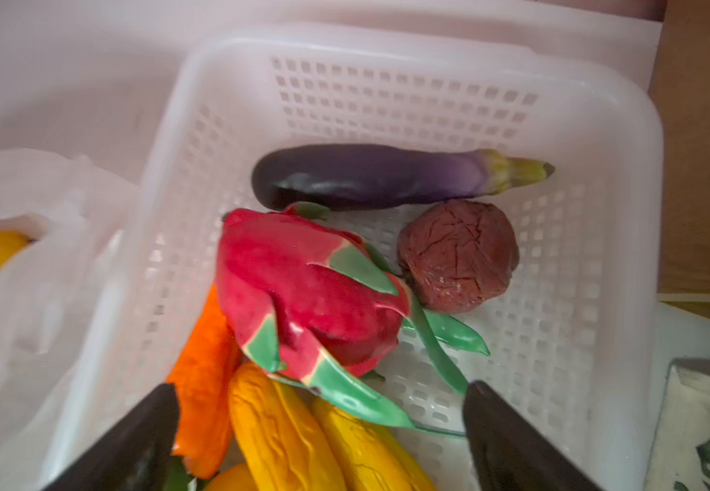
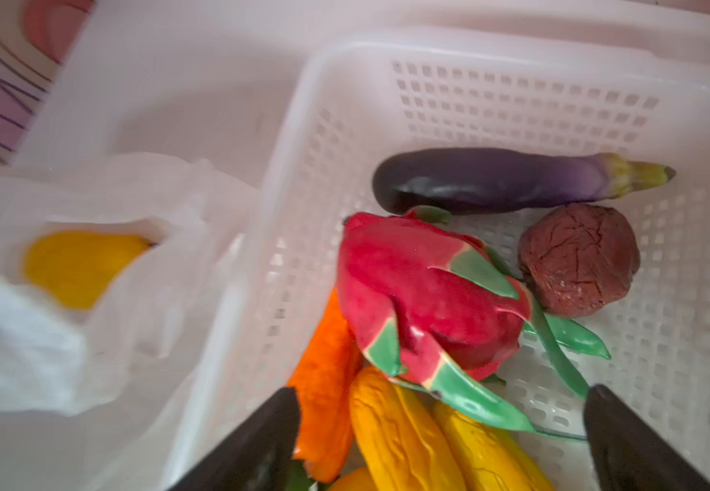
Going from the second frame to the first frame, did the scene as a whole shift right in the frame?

no

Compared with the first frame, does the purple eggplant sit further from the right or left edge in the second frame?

left

